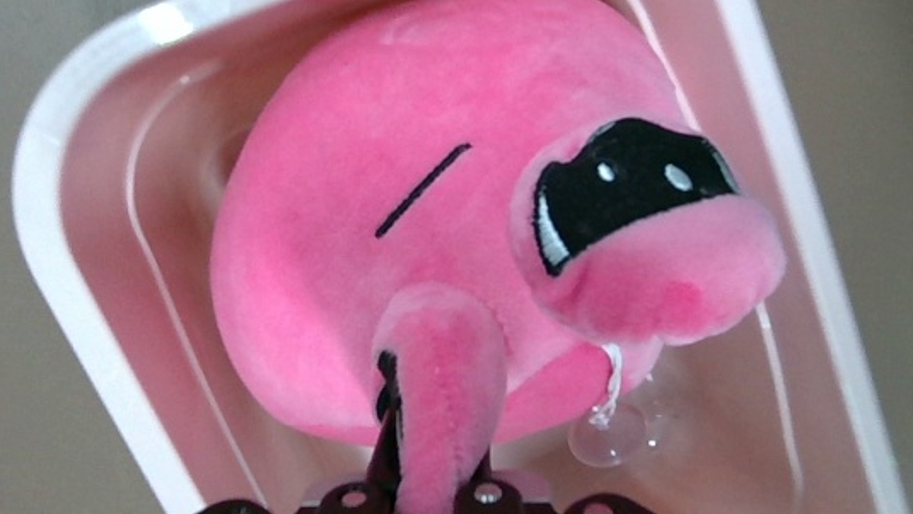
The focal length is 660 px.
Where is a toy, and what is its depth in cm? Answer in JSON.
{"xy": [478, 195], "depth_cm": 15.7}
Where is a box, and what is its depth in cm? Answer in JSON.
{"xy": [770, 463], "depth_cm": 31.4}
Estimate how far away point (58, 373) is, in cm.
32.8
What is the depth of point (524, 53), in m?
0.165
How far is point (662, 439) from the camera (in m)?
0.375
